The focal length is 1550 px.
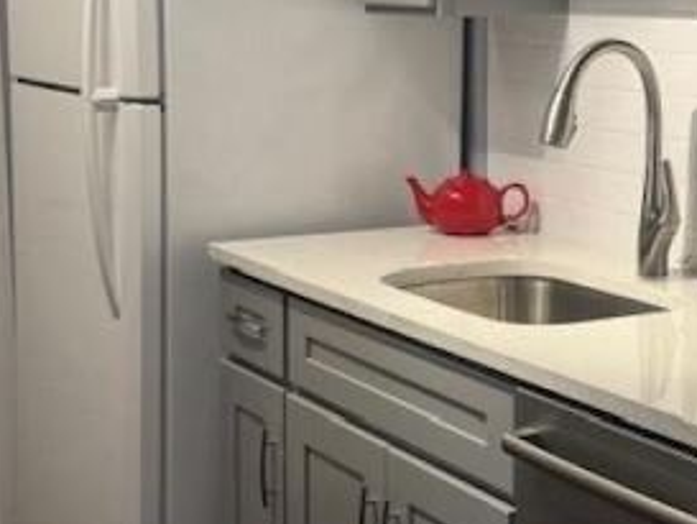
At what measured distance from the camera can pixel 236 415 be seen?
3157 mm

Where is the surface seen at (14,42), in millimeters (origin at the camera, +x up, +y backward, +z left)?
(504, -3642, 762)

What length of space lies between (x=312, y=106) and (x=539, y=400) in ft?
4.14

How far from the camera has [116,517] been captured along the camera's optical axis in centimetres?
325

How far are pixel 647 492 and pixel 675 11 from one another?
1198 millimetres

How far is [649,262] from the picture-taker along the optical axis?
2.76 m

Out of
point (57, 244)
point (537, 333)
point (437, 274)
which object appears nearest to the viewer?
point (537, 333)

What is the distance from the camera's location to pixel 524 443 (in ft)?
7.03

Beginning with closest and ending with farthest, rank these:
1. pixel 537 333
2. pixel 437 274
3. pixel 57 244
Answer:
pixel 537 333
pixel 437 274
pixel 57 244

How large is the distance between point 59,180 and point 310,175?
0.56 meters

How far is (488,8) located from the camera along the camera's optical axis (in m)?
3.03

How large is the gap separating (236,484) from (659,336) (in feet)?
3.88

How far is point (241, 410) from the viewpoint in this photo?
3.13 metres

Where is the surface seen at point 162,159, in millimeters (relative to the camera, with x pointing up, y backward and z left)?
(203, -3121, 366)

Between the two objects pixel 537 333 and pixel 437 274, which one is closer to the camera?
pixel 537 333

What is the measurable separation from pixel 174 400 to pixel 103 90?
2.10 feet

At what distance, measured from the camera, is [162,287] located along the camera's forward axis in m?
3.17

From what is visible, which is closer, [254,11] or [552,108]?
[552,108]

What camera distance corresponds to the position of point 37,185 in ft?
11.7

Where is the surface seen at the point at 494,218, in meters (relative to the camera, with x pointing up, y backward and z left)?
(0.09, -3.23, -0.30)

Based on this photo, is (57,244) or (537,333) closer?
(537,333)

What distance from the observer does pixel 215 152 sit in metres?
3.17

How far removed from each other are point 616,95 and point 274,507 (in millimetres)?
1045
